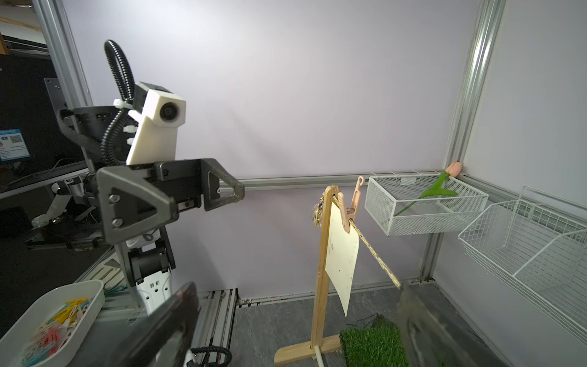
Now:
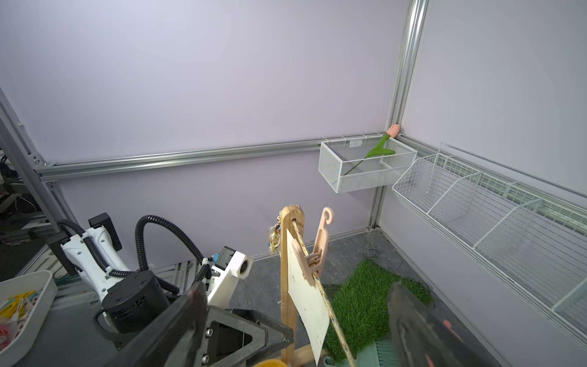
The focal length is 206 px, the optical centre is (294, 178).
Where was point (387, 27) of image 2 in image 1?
[446, 62]
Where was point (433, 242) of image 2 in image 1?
[515, 312]
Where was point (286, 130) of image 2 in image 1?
[333, 164]
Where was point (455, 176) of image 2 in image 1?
[548, 231]
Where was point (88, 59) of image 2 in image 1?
hidden
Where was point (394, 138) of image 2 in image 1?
[455, 178]
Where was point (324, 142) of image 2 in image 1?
[372, 178]
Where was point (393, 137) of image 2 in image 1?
[453, 176]
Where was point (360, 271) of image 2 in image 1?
hidden
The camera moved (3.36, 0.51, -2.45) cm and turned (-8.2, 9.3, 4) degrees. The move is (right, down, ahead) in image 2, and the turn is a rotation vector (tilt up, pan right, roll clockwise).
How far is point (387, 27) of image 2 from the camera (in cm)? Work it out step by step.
Same point in image 1: (446, 62)
Lens distortion: small, but non-square pixels can throw off triangulation
Depth ≈ 61.0 cm
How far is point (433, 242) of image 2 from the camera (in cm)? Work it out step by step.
Same point in image 1: (515, 312)
Lens distortion: small, but non-square pixels can throw off triangulation
Depth ≈ 66.1 cm
